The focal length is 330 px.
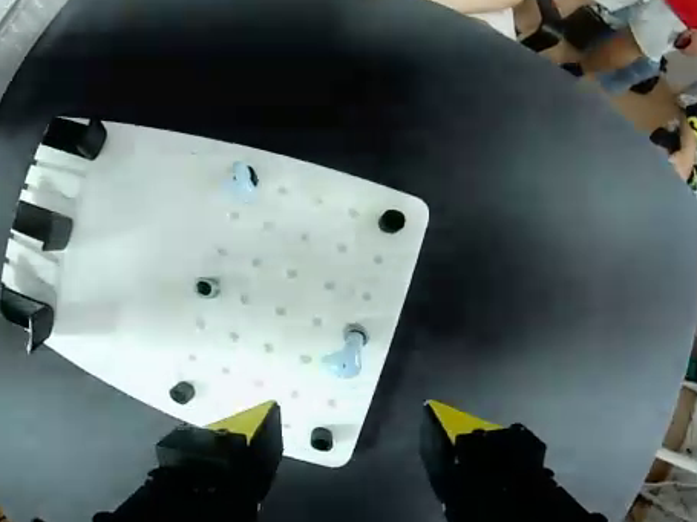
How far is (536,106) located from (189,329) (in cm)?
28.0

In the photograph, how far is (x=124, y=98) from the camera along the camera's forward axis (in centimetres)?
17.4

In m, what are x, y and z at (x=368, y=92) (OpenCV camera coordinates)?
(0.011, -0.107, 0.186)

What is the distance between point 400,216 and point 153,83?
0.199m

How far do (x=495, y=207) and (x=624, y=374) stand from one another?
0.189 m

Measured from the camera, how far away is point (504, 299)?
181mm

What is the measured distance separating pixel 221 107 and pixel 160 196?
0.220 ft

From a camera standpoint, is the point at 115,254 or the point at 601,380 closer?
the point at 115,254

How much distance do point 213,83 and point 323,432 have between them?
8.88 inches

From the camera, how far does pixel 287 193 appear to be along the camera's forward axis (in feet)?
0.556

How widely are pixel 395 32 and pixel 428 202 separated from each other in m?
0.136

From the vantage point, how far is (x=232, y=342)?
6.29 inches

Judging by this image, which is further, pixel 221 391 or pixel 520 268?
pixel 520 268

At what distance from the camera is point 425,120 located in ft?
0.615

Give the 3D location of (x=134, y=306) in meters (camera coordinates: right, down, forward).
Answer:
(-0.124, 0.023, 0.157)

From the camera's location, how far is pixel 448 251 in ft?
0.592

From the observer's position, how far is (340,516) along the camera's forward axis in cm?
16.1

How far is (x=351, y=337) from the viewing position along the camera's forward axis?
0.153 m

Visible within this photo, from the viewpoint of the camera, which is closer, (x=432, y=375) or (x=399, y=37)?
(x=432, y=375)

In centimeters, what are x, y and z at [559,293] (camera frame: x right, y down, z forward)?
(14.3, 1.9, 18.6)

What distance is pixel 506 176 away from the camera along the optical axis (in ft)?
0.620
